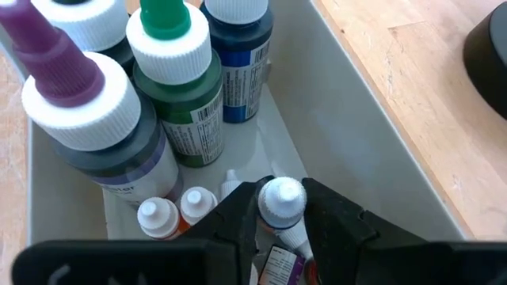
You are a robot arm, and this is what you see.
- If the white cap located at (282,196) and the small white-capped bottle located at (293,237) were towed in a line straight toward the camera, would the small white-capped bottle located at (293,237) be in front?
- no
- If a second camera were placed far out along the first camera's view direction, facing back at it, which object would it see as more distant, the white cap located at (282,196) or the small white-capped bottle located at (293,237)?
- the white cap
